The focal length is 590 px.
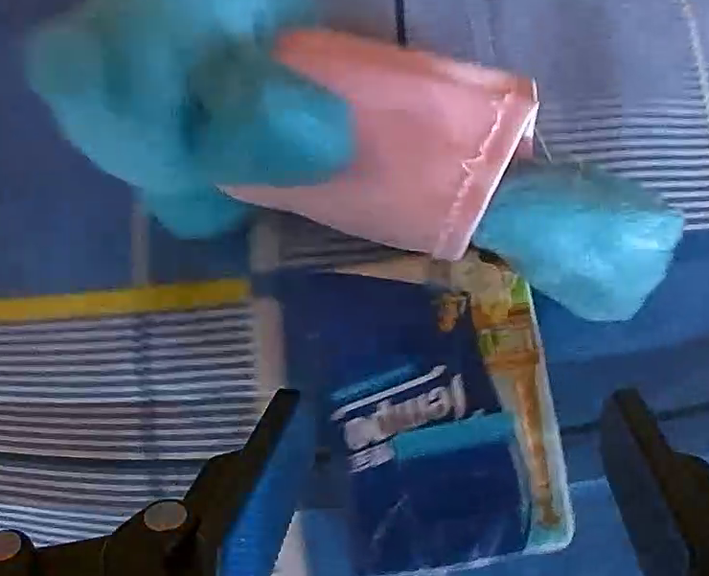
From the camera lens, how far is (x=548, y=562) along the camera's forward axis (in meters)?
0.133

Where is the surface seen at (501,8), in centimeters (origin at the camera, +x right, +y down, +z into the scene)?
(4.0, -8.0, 15.2)

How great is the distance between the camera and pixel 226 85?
0.103 m

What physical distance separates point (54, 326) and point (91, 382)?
0.069 feet

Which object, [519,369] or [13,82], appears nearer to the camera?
[519,369]

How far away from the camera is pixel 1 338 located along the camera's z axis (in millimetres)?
163

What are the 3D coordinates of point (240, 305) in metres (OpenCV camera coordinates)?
(-0.030, 0.005, 0.152)

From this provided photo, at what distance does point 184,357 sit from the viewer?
0.501ft

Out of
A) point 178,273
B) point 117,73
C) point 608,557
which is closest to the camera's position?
point 117,73

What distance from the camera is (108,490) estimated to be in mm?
152

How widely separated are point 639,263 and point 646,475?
1.70 inches

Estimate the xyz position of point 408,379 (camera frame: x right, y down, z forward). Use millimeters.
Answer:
(11, 18, 118)

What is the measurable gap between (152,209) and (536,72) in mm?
112

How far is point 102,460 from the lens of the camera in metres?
0.153

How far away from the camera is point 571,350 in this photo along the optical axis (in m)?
0.139

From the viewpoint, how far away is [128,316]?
0.157 meters

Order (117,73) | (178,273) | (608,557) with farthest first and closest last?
(178,273)
(608,557)
(117,73)

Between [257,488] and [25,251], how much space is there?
0.124 meters

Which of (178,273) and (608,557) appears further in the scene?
(178,273)

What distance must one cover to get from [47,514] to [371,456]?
0.112m

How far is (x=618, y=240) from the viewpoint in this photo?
0.101m

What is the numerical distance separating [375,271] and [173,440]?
0.071 metres

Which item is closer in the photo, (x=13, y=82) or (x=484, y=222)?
(x=484, y=222)
